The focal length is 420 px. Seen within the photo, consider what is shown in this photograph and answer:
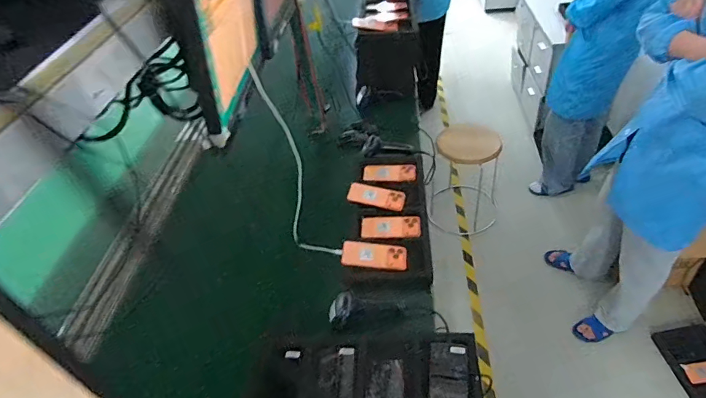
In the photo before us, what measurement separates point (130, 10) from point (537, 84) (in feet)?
8.388

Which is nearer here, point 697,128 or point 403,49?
point 697,128

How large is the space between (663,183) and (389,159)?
2.650 feet

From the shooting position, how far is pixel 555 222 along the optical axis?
207.5 cm

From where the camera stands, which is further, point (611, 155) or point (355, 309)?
point (611, 155)

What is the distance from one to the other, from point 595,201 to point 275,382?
187.1 centimetres

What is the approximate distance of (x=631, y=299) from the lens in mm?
1394

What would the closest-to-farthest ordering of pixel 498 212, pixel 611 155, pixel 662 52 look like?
pixel 662 52
pixel 611 155
pixel 498 212

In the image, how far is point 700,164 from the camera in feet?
3.261

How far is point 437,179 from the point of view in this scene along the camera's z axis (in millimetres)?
2385

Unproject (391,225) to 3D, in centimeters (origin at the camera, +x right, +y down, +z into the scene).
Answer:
(11.3, 7.7, 117.2)

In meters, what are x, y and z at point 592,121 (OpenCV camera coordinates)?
(1.165, -0.374, 1.941)

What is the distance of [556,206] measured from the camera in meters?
2.105

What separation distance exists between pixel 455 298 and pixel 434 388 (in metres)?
1.010

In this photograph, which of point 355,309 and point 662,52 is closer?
point 355,309

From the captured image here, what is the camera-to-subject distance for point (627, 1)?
5.273ft

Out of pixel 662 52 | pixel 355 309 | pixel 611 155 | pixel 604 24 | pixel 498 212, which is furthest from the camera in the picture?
pixel 498 212

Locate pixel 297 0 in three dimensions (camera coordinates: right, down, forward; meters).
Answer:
(-0.162, -0.604, 1.355)

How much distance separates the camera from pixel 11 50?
51.4cm

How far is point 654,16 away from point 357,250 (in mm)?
1014

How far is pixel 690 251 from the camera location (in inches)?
56.02

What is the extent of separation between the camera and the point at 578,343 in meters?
1.487

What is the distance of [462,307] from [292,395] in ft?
3.563
